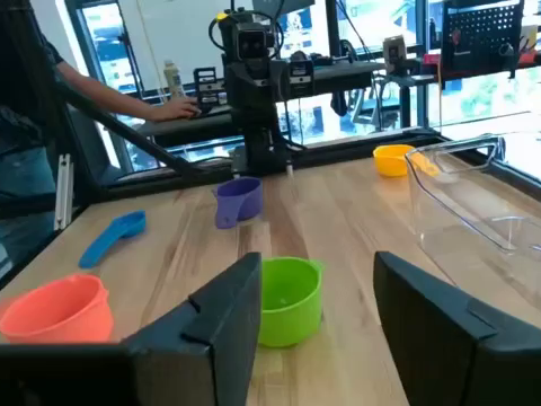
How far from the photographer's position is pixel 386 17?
106.85 inches

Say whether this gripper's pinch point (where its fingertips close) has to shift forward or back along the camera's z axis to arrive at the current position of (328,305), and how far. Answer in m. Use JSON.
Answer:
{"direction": "forward", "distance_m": 0.248}

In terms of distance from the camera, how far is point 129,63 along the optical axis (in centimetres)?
271.2

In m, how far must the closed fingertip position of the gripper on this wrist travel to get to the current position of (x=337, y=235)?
0.38

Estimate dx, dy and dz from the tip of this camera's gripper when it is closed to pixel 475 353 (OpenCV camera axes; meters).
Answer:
(0.017, 0.005, -0.052)

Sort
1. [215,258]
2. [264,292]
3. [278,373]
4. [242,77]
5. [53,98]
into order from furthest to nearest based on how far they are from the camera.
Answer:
[53,98]
[242,77]
[215,258]
[264,292]
[278,373]

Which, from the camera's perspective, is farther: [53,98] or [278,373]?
[53,98]

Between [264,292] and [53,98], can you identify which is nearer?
[264,292]

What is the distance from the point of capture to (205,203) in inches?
26.02

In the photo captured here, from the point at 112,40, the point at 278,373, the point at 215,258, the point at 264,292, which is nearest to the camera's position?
the point at 278,373

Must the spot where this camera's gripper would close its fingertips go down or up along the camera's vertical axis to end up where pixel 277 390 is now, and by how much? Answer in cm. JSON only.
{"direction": "down", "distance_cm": 12.4}

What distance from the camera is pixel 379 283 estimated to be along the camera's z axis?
0.323 ft

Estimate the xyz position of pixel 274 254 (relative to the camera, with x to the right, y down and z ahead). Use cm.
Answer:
(0.6, 6.5, 46.2)

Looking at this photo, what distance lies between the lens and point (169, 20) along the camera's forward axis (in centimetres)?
247.9

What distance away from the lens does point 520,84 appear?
2.75 meters

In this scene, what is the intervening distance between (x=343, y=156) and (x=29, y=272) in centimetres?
57.3

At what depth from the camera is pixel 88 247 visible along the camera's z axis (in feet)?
1.88

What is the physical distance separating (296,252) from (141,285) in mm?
193

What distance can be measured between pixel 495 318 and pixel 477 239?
15.89 inches

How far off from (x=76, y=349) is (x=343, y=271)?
0.39 meters

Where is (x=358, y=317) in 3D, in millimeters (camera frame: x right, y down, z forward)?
(82, 105, 333)

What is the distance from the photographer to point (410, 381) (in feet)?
0.26

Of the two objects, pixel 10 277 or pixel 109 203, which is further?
pixel 109 203

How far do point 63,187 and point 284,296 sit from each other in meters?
0.53

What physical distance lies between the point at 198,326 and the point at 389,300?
5.1 centimetres

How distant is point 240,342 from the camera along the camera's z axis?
0.251ft

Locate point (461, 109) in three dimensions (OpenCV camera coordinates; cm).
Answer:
(154.1, -75.0, 286.4)
